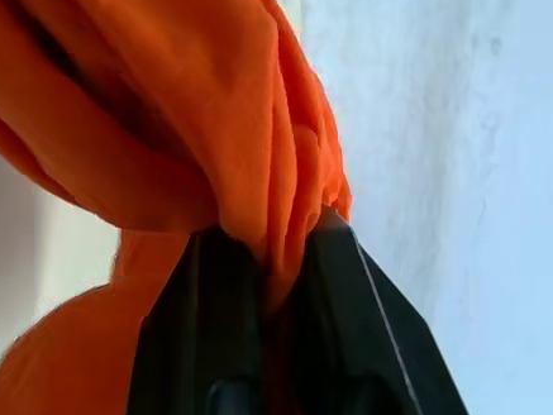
**How far does the point at 39,110 lie from the point of view of this shot? (in inches) Return JSON.**
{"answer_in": 3.1}

**How much is the distance from the point at 452,3 to the point at 330,46? (in inches) Return JSON.**
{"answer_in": 6.1}

**Taking depth into account, what's the distance between the point at 149,167 and the point at 39,110? (in inches) Return JSON.**
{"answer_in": 0.8}

**Please report the distance between the lens and the point at 452,3. (in inches) Return JSON.**
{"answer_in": 24.1}

**Along the viewing direction, how far away is the point at 399,177? (in inches) Return JSON.**
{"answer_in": 27.9}

